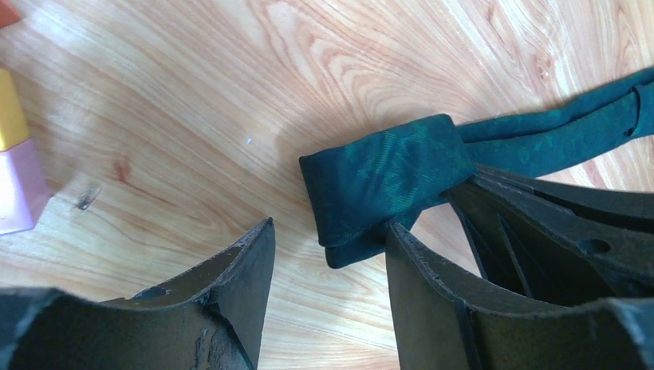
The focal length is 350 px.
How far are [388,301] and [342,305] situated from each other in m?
0.035

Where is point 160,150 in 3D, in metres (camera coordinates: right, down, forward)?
(-0.060, -0.012, 0.124)

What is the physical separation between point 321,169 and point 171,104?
5.9 cm

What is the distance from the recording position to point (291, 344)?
175 millimetres

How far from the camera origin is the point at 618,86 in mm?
302

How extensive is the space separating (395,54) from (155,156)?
0.119 meters

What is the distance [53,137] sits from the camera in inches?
4.23

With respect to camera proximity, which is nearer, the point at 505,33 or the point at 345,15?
the point at 345,15

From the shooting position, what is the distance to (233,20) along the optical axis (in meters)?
0.128

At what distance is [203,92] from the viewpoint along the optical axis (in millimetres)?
128

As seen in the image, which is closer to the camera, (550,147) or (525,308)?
(525,308)

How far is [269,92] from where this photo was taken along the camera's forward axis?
141 millimetres

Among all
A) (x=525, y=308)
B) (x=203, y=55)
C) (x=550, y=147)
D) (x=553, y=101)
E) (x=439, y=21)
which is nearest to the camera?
(x=525, y=308)

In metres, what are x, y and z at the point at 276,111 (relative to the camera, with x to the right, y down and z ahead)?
(-0.021, -0.031, 0.144)

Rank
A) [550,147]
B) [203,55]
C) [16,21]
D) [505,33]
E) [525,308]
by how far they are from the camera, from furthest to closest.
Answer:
[550,147], [505,33], [203,55], [16,21], [525,308]

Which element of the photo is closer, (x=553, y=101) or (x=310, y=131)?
(x=310, y=131)

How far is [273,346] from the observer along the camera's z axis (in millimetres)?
170

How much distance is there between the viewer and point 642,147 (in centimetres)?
38.4

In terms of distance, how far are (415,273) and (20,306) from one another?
0.272 ft

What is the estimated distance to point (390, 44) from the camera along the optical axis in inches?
6.58

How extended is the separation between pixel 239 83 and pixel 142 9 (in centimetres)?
3.8

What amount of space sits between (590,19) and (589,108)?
69 mm

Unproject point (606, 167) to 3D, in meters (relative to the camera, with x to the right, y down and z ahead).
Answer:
(0.284, -0.017, 0.341)
